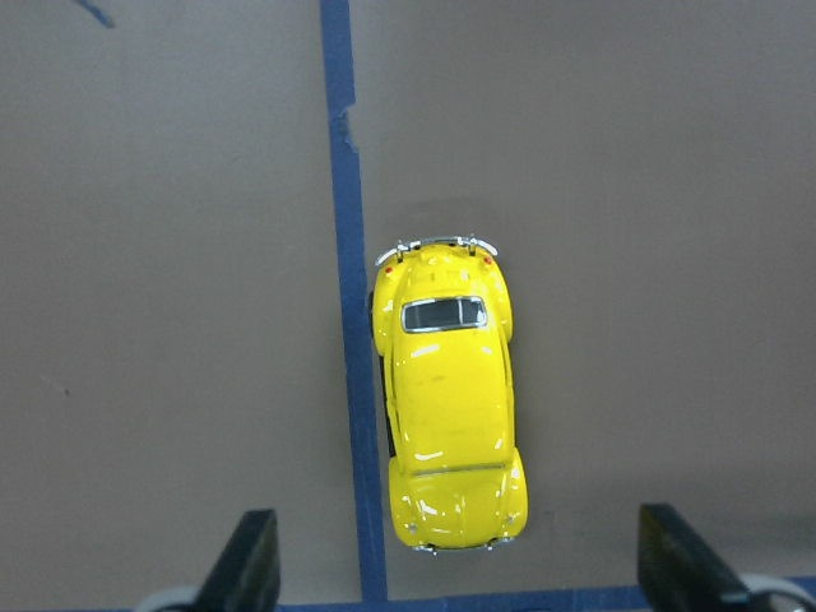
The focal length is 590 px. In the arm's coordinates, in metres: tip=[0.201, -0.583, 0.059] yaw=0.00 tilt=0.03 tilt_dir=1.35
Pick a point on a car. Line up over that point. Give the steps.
Car: at (440, 298)
Going straight down, the gripper lands at: (446, 475)
Error right in the image ≈ -0.001 m
Error up in the image ≈ 0.057 m
Image right, in the arm's axes = (cos(yaw), sin(yaw)) = (cos(0.00), sin(0.00)) = (1.000, 0.000)
Image up, in the arm's axes = (-sin(yaw), cos(yaw)) = (0.000, 1.000)
Move = error right · image right + error up · image up = -0.001 · (1.000, 0.000) + 0.057 · (0.000, 1.000) = (-0.001, 0.057) m
Goal = tip + move = (0.201, -0.583) + (-0.001, 0.057) = (0.200, -0.526) m
Distance to move = √((-0.001)² + 0.057²) = 0.057 m
Lined up before moving (within 0.02 m)? 0.057 ≥ 0.02, so no
